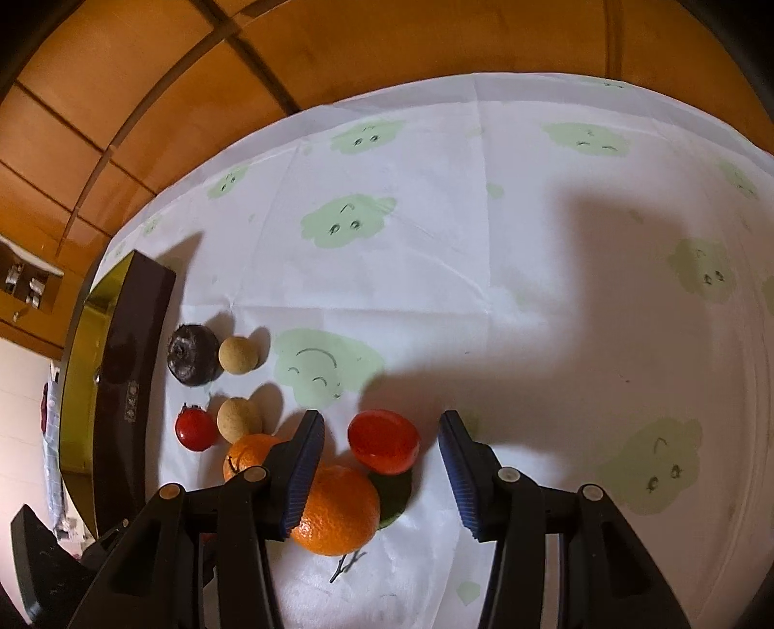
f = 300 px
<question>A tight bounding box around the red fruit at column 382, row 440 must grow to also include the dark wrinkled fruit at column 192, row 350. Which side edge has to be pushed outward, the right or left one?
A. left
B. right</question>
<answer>A.</answer>
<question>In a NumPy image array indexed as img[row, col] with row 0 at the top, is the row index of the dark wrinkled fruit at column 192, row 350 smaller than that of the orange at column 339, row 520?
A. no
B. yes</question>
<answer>B.</answer>
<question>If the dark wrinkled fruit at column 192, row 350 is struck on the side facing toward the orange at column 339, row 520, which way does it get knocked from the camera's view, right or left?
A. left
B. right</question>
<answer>A.</answer>
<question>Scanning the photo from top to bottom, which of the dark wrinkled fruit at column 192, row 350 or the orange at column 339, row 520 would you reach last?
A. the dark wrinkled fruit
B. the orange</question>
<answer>B.</answer>
